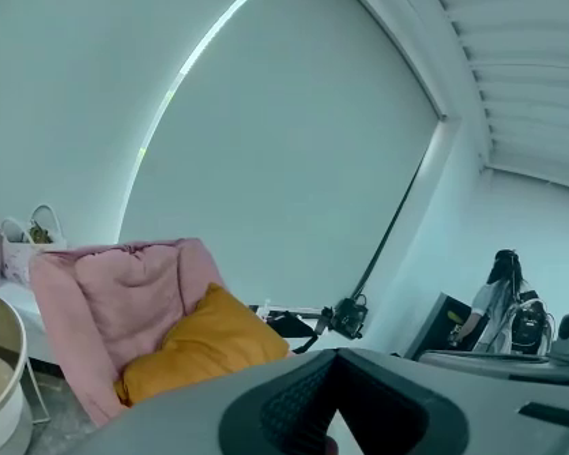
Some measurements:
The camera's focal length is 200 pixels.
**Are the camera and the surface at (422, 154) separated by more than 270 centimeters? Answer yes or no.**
no

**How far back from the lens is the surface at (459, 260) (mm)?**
1690 millimeters

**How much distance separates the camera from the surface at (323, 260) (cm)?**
136.1 centimeters

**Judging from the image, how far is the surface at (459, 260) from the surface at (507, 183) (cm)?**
105.8 centimeters

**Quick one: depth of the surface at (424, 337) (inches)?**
53.5 inches

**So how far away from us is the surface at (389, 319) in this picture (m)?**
1.590 meters

